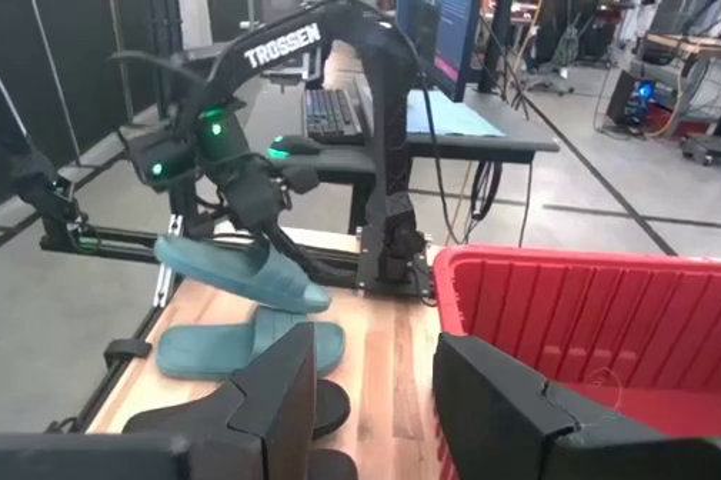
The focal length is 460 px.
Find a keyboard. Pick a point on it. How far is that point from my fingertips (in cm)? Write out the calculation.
Where the fingertips would meet: pixel (374, 338), depth ~ 10.9 cm
Keyboard: pixel (330, 119), depth ~ 128.0 cm
Ahead = object depth - fingertip depth = 128.0 - 10.9 = 117.1 cm
Right of the fingertips ~ -0.7 cm
Down from the fingertips ~ -40.6 cm
Distance = sqrt(ahead**2 + right**2 + down**2) = sqrt(117.1**2 + (-0.7)**2 + (-40.6)**2) = 123.9 cm
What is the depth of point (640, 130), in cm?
456.0
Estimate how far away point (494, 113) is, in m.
1.26
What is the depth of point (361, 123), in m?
1.25
